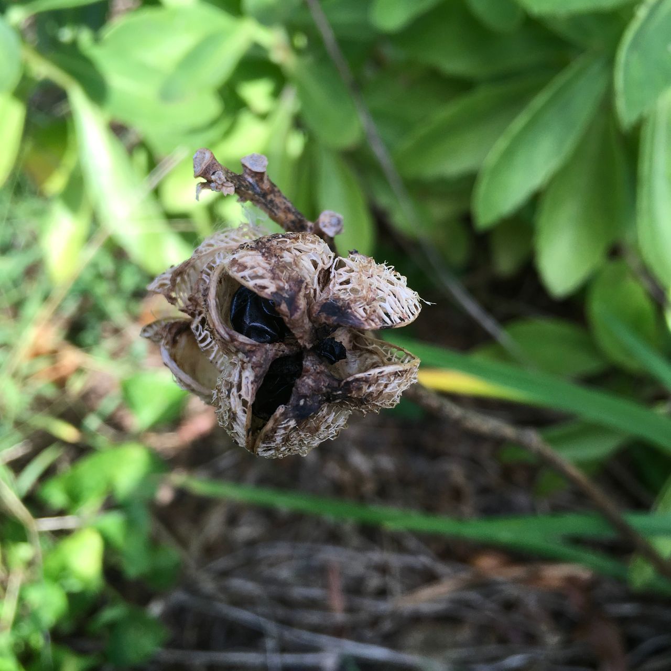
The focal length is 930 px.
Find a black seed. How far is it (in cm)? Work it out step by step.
Pixel: (277, 385)
Endpoints: (258, 417), (299, 352)
Size in the image = sqrt((299 - 258)^2 + (417 - 352)^2) = 77 px
Physical size: about 1.0 cm
Depth = focal length * physical size / size in the image = 930 * 1.0 / 77 = 12.1 cm
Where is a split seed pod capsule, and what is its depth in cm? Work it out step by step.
Pixel: (285, 336)
Endpoints: (148, 288), (416, 368)
Size in the image = sqrt((416 - 148)^2 + (368 - 288)^2) = 280 px
Physical size: about 3.6 cm
Depth = focal length * physical size / size in the image = 930 * 3.6 / 280 = 12.0 cm
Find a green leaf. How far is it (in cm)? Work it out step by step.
Pixel: (121, 193)
Endpoints: (67, 91), (163, 270)
Size in the image = sqrt((163 - 67)^2 + (270 - 91)^2) = 203 px
Physical size: about 5.7 cm
Depth = focal length * physical size / size in the image = 930 * 5.7 / 203 = 26.1 cm
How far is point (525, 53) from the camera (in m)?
0.234
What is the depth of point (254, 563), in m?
0.293
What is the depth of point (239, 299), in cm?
12.4
